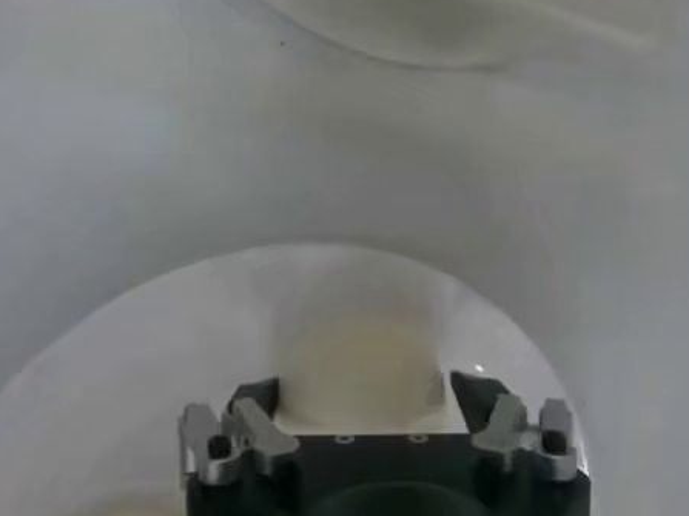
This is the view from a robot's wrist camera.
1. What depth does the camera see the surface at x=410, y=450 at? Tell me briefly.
Along the camera's viewing axis, the surface at x=410, y=450 is 6 inches out.
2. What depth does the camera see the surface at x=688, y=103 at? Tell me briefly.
Along the camera's viewing axis, the surface at x=688, y=103 is 13 inches out.
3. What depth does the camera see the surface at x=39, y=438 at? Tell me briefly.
Along the camera's viewing axis, the surface at x=39, y=438 is 8 inches out.
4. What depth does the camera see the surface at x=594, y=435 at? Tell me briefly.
Along the camera's viewing axis, the surface at x=594, y=435 is 11 inches out.
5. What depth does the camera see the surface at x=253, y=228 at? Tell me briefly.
Along the camera's viewing axis, the surface at x=253, y=228 is 9 inches out.
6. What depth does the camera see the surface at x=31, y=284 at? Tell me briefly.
Along the camera's viewing axis, the surface at x=31, y=284 is 8 inches out.
